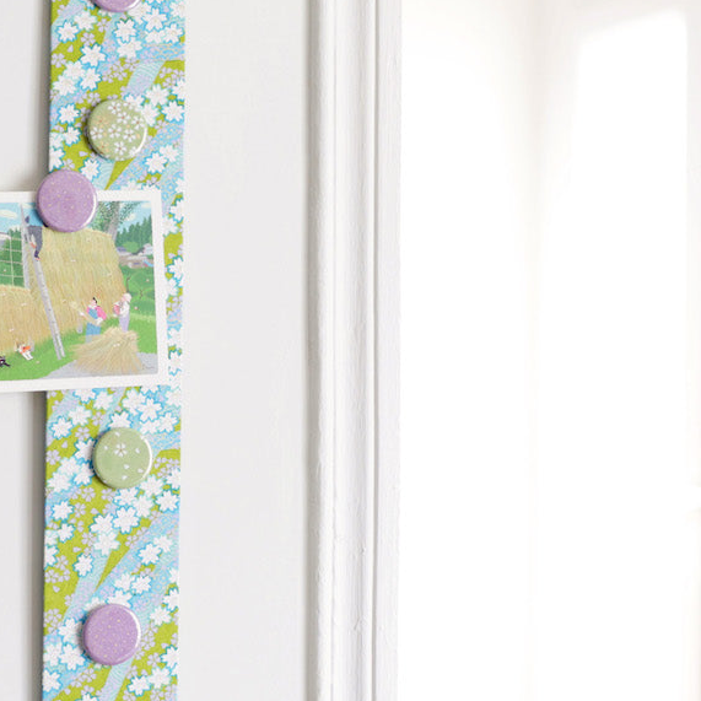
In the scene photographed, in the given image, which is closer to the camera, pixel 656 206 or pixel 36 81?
pixel 36 81

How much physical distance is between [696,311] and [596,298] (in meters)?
0.30

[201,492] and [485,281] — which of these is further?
[485,281]

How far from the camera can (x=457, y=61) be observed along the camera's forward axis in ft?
9.14

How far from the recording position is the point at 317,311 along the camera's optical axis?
79 centimetres

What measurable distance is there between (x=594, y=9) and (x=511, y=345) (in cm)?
72

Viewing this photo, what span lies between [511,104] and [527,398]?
0.64 m

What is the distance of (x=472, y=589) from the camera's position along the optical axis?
2.81 metres

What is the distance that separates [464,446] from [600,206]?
1.88ft

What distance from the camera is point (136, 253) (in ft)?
2.40

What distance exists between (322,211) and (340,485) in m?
0.17

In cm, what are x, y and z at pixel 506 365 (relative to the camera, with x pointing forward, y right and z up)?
(285, 34, -3)

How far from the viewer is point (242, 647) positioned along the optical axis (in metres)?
0.78

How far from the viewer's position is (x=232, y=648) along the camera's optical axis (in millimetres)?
777

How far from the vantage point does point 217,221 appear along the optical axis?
77cm

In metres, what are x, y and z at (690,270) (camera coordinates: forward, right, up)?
(2.45, 0.63, 0.15)

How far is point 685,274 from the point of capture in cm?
247

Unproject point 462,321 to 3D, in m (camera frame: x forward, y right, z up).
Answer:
(2.78, 0.24, 0.06)

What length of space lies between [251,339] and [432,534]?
202 cm

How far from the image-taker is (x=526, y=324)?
9.43 feet
